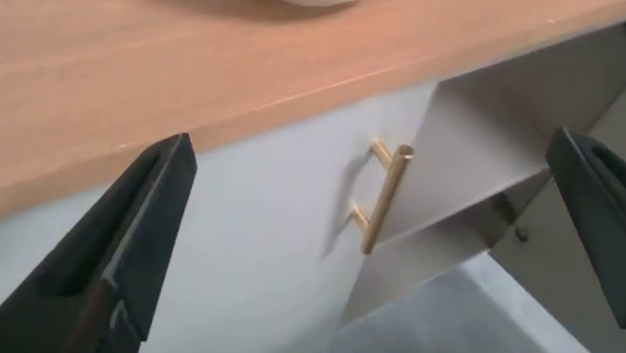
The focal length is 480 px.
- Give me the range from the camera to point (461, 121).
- The depth is 78 centimeters.
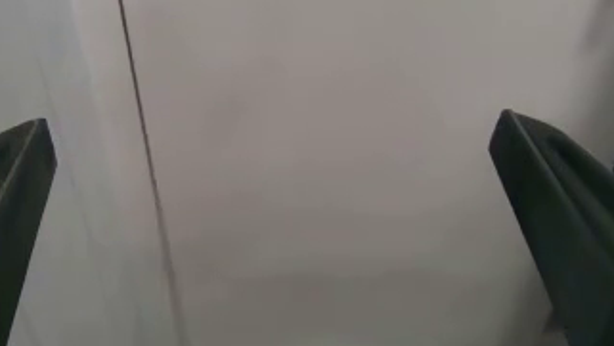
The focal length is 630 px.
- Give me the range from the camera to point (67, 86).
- The depth is 48 centimeters.
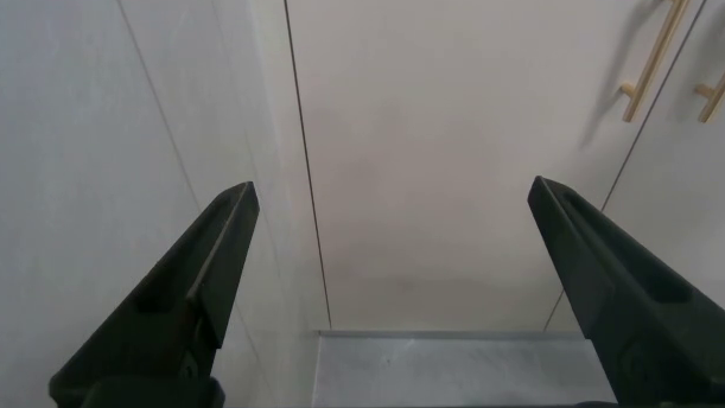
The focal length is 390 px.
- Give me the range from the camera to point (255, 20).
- The depth is 45 centimeters.
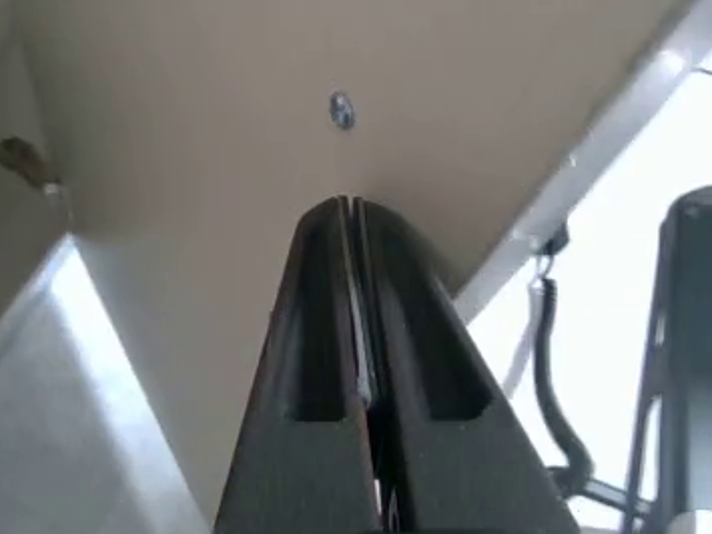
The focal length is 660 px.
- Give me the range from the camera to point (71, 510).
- The depth is 66 centimeters.
